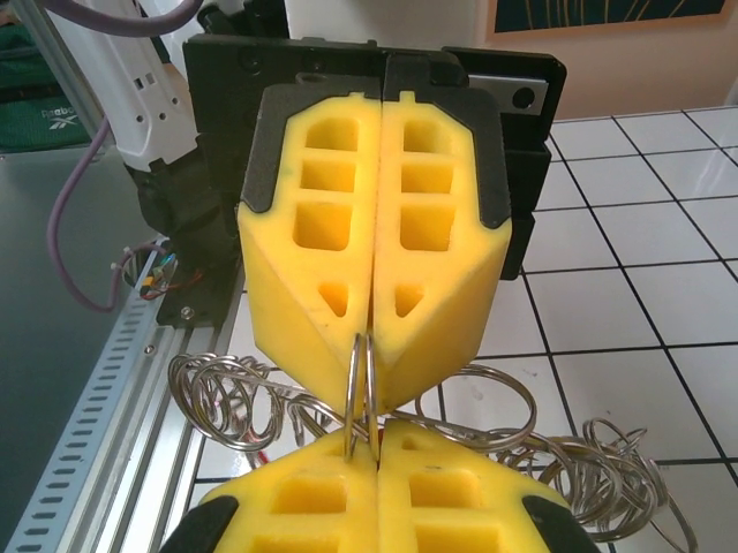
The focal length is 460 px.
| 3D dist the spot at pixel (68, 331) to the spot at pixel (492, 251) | 52.3 cm |
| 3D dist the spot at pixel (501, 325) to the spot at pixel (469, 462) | 37.4 cm |
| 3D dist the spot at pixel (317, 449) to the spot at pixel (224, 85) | 9.4 cm |
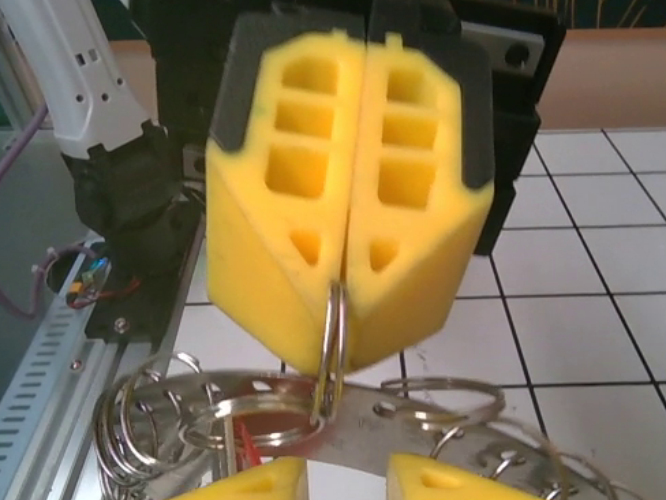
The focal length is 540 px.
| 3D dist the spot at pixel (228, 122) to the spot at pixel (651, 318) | 49.1 cm |
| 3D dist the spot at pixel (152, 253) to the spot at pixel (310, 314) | 44.7 cm |
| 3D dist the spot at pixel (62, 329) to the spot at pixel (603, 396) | 46.7 cm |
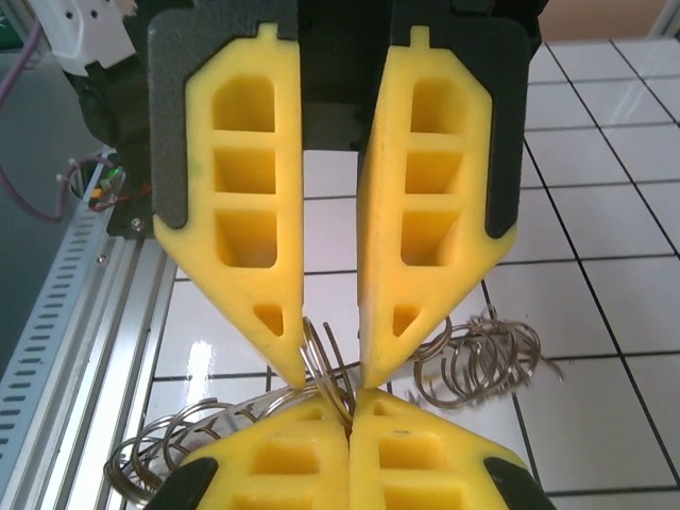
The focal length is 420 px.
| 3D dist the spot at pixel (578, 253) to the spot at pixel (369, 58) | 39.3 cm |
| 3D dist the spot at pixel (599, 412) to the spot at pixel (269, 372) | 26.7 cm |
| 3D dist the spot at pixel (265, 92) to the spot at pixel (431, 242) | 4.3 cm |
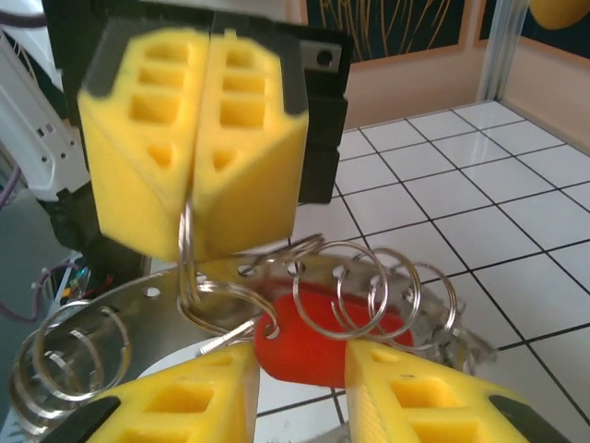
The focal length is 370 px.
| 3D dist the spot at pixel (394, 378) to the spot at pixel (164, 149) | 6.3 cm |
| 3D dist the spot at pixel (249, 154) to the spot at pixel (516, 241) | 48.9 cm |
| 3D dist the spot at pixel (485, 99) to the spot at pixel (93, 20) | 88.6 cm |
